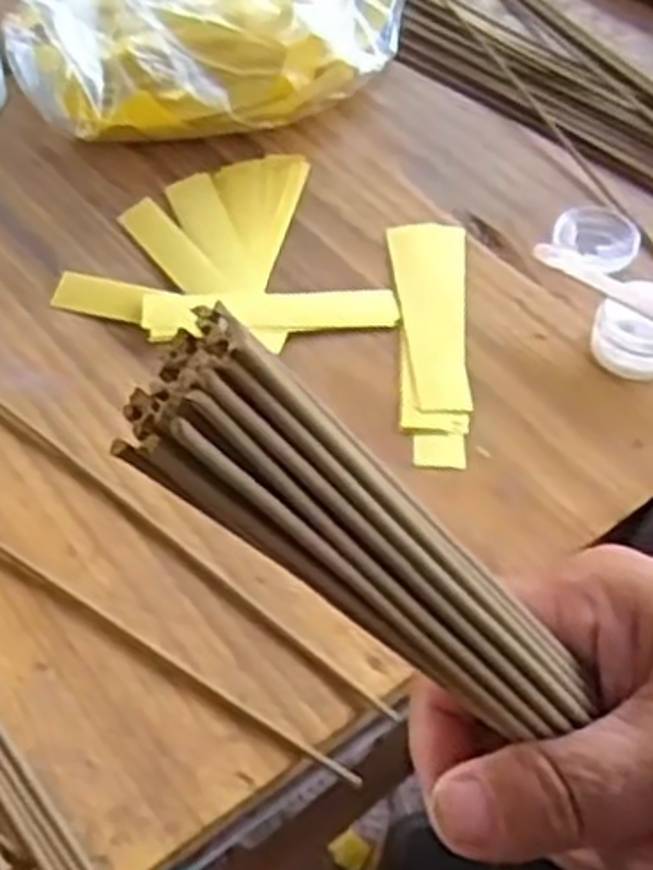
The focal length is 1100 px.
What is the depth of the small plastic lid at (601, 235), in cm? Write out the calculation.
Edges: (559, 215), (638, 257)
Actual size ≈ 4.1 cm
Size in pixels = √((638 - 559)² + (257 - 215)²) = 89 px
Distance from the camera = focal length × actual size / size in pixels = 1100 × 4.1 / 89 = 50.7 cm
